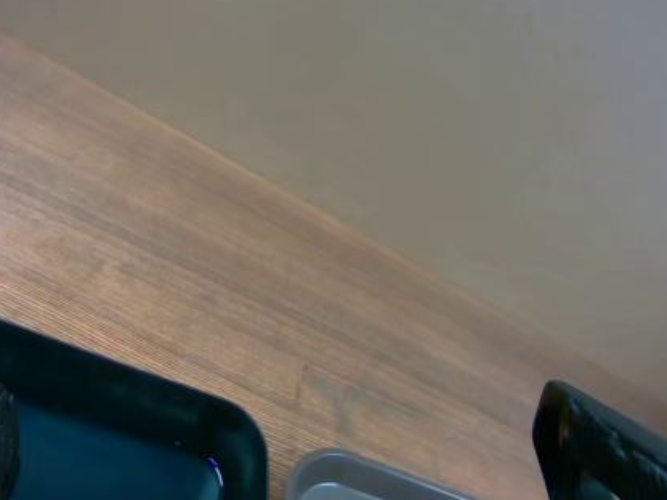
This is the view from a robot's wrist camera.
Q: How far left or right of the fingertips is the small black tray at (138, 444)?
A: Left: 7.0 cm.
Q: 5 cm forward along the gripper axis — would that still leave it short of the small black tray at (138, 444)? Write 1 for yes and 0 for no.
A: 1
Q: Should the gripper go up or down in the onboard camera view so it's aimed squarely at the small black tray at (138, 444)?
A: Down.
